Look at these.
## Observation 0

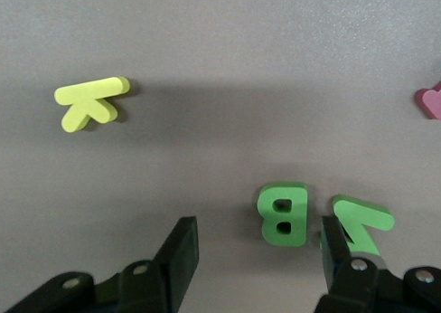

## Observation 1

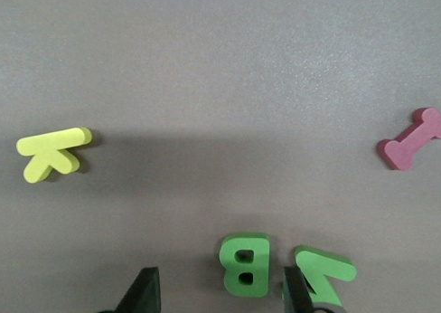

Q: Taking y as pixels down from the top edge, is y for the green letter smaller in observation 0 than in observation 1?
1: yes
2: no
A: 1
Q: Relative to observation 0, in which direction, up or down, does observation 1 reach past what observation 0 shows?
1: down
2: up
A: 2
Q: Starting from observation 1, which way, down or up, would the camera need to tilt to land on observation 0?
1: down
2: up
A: 1
